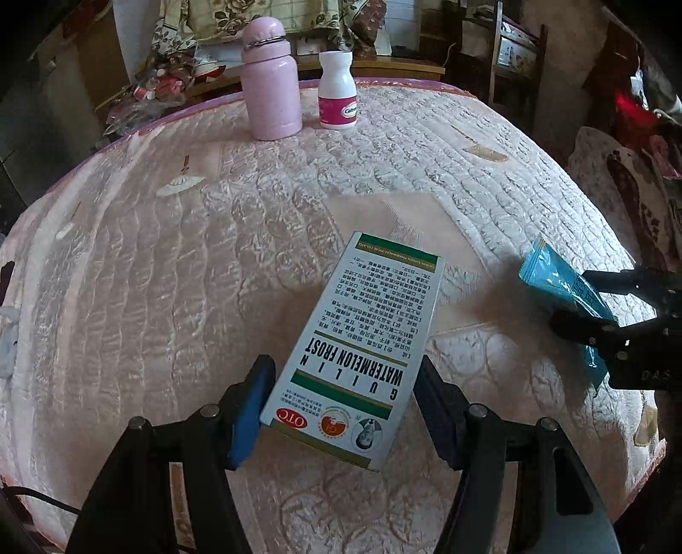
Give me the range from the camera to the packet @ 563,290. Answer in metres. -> 0.126 m
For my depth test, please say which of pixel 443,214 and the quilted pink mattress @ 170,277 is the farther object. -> Pixel 443,214
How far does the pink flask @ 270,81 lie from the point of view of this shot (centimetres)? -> 21.2 cm
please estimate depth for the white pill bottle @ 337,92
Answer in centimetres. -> 24.6 cm
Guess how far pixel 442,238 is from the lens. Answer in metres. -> 0.188 m
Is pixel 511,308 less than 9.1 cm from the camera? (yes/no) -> No
